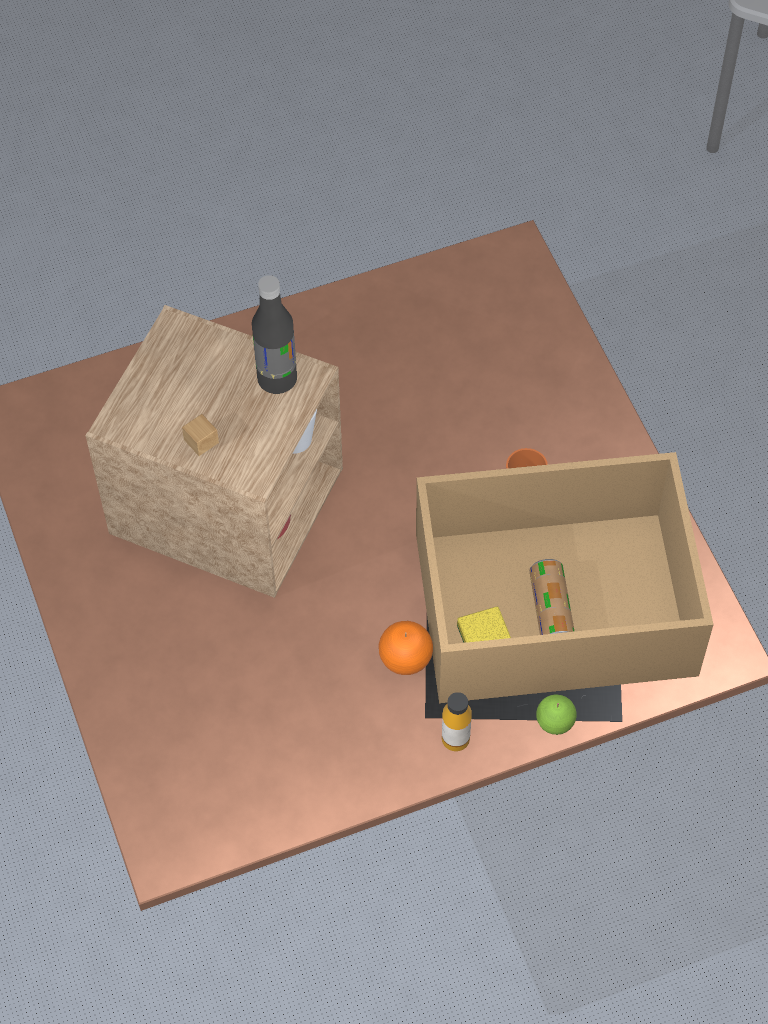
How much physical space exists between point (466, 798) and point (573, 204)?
4.760ft

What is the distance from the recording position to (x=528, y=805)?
3.86m

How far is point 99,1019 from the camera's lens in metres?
3.66

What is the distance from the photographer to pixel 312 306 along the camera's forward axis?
3.52m

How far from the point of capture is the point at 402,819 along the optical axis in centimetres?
385.1

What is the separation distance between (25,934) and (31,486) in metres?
0.91

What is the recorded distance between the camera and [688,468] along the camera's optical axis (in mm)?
4243

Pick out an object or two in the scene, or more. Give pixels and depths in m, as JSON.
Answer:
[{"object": "bottle", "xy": [456, 722], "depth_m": 3.008}]

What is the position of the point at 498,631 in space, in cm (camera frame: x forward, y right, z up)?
(316.0, 17.6, -18.3)

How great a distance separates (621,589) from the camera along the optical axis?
322.4 cm

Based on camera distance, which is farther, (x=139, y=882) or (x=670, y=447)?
(x=670, y=447)

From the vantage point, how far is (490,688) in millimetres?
3104

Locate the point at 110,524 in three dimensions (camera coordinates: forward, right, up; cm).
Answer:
(325.6, -43.2, -2.0)

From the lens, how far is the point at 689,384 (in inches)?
171.28

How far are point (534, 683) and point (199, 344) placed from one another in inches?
28.37

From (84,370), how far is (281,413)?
1.748 ft

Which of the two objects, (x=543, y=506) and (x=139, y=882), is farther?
(x=543, y=506)

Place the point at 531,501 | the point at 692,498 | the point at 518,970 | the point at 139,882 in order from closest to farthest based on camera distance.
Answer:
the point at 139,882
the point at 531,501
the point at 518,970
the point at 692,498
